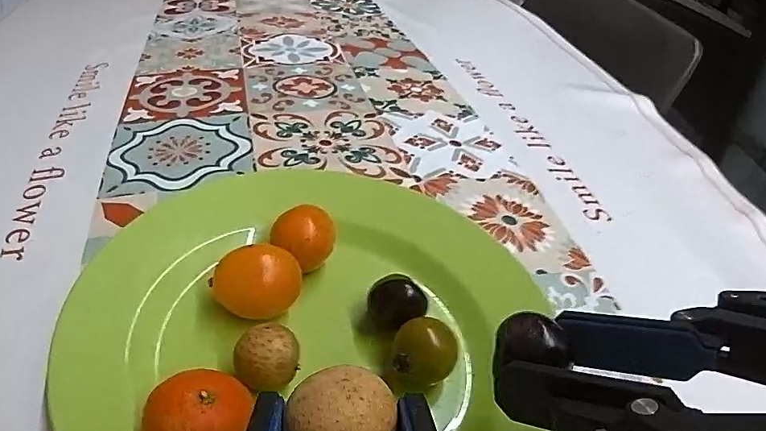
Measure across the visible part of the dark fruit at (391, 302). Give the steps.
Real span ≈ 2.5 cm
Opposite edges: (367, 316), (420, 287)
Apparent span = √((420 - 367)² + (316 - 287)²) = 60 px
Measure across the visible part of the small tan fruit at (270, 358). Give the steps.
Real span ≈ 2.5 cm
Opposite edges: (232, 358), (299, 358)
Apparent span = 299 - 232 = 67 px
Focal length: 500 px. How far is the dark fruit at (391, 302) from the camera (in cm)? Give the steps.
Distance = focal length × real span / apparent span = 500 × 2.5 / 60 = 20.8 cm
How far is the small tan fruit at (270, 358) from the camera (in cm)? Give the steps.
Distance = focal length × real span / apparent span = 500 × 2.5 / 67 = 18.7 cm
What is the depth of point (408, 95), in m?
0.405
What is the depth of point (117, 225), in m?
0.256
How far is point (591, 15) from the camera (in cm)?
61.7
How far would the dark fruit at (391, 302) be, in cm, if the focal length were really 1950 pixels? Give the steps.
Distance = focal length × real span / apparent span = 1950 × 2.5 / 60 = 81.2 cm
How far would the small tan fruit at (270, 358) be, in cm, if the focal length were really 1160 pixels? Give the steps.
Distance = focal length × real span / apparent span = 1160 × 2.5 / 67 = 43.3 cm
